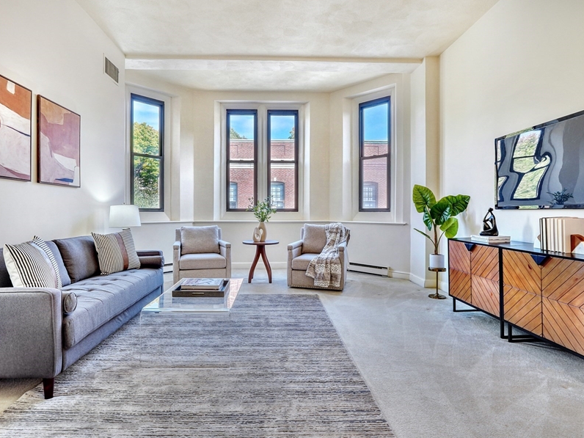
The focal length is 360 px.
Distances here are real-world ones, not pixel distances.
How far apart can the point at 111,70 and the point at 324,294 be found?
4.12 metres

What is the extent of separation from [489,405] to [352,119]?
5.49 metres

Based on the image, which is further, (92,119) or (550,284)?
(92,119)

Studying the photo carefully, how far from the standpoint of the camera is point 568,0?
2977mm

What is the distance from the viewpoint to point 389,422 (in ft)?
6.31

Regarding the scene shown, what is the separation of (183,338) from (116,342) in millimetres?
546

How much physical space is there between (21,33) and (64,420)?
9.93 ft

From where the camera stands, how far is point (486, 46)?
4098 mm

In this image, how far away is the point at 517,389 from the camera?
2.33 metres

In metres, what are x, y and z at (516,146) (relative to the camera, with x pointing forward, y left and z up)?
(3.59, -2.19, 0.71)

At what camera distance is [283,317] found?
377 cm

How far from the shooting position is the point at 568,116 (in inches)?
117

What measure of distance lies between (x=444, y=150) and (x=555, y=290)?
2871 millimetres

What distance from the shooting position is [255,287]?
17.2ft

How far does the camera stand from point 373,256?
633 centimetres

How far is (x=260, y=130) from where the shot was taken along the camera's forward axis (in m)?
7.01

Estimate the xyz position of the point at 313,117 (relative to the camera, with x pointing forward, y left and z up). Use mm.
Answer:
(6913, -410, 1964)

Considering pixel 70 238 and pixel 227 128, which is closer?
pixel 70 238

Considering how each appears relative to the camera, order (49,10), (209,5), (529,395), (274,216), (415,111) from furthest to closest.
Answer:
(274,216) → (415,111) → (209,5) → (49,10) → (529,395)

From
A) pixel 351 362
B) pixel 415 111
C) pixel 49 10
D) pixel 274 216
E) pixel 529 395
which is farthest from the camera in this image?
pixel 274 216

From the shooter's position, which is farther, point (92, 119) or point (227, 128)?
point (227, 128)

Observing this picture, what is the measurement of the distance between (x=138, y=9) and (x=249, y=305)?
11.8 feet

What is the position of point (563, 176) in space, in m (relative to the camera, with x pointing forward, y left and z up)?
(3.05, -2.23, 0.35)
